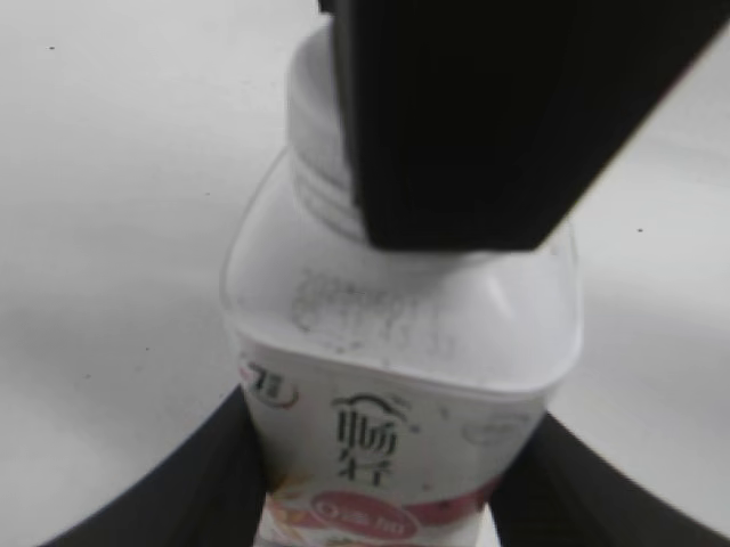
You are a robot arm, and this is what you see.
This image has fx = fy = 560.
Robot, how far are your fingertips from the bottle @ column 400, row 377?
roughly 5.3 centimeters
